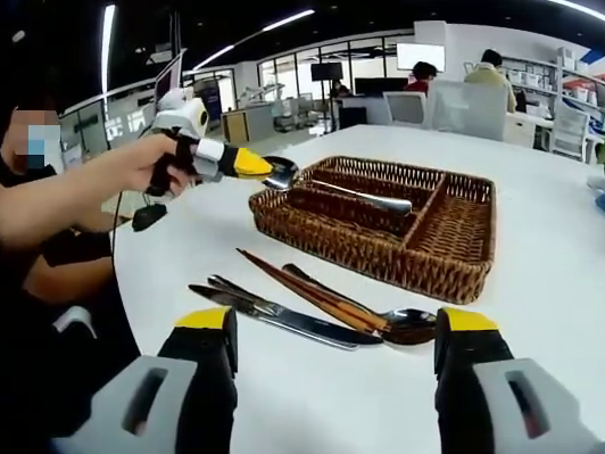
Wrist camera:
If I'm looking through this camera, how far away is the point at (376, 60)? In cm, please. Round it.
approximately 418 centimetres
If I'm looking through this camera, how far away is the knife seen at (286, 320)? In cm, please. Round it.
approximately 24 centimetres
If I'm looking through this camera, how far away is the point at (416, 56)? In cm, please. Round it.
approximately 212 centimetres
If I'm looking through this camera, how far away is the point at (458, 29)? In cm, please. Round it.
approximately 268 centimetres
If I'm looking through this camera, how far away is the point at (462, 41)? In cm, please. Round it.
approximately 277 centimetres
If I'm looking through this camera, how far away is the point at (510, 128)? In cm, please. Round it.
approximately 170 centimetres
